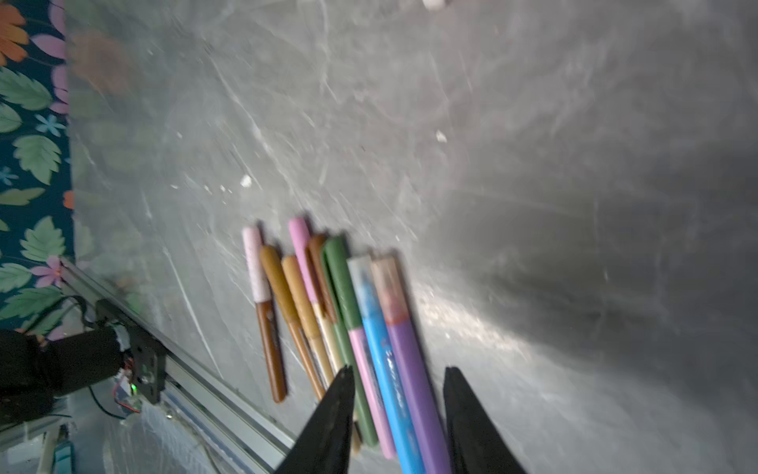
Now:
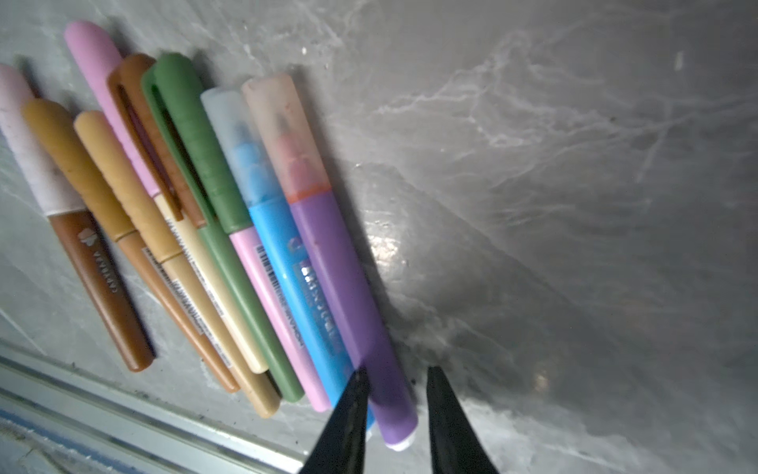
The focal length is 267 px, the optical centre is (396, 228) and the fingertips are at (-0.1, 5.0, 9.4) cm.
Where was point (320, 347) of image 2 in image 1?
[395, 413]
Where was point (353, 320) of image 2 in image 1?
[419, 402]
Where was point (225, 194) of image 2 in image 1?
[350, 309]
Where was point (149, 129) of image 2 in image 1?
[318, 271]
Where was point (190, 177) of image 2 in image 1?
[334, 299]
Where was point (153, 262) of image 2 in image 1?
[303, 337]
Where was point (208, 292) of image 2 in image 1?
[330, 361]
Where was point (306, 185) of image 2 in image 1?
[397, 316]
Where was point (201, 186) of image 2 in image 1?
[339, 304]
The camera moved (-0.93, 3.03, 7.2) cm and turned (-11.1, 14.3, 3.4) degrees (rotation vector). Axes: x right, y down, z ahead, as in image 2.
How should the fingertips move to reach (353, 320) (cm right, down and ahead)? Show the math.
In image 1: (419, 402)
Lens distortion: small, but non-square pixels can throw off triangulation
Depth by eye ≈ 9.4 cm
Right of the camera ≈ -1.5 cm
Down from the camera ≈ 3.0 cm
Offset = (right, down, depth) − fingertips = (-1.5, 3.0, 9.4) − (-0.1, 5.0, 9.4) = (-1.4, -2.0, 0.0) cm
Would the fingertips close on that exact spot? maybe
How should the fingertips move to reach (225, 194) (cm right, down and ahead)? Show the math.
In image 1: (350, 309)
Lens distortion: small, but non-square pixels can throw off triangulation
Depth by eye ≈ 9.4 cm
Right of the camera = (x − centre x) × depth ÷ focal length = (225 − 396) × 9.4 ÷ 267 = -6.0 cm
Down from the camera = (y − centre y) × depth ÷ focal length = (194 − 228) × 9.4 ÷ 267 = -1.2 cm
Offset = (right, down, depth) − fingertips = (-6.0, -1.2, 9.4) − (-0.1, 5.0, 9.4) = (-5.9, -6.2, 0.0) cm
Would the fingertips close on that exact spot? no
